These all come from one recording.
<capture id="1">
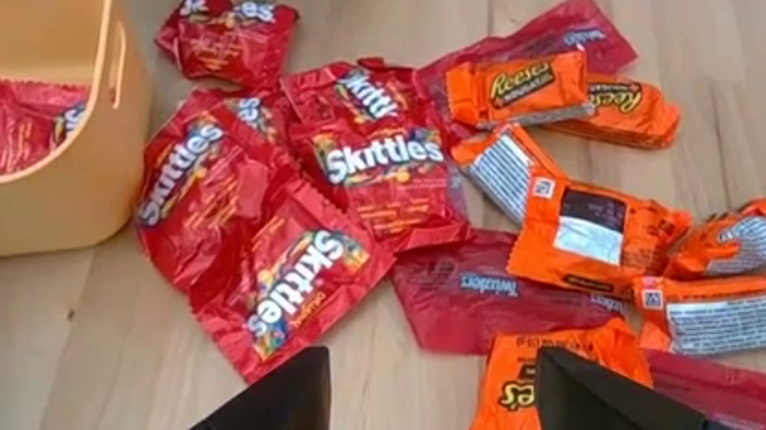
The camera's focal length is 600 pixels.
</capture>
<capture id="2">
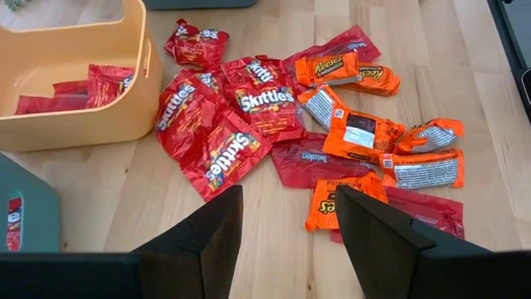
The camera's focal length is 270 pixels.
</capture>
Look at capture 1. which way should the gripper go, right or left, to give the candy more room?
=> left
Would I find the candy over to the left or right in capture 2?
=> right
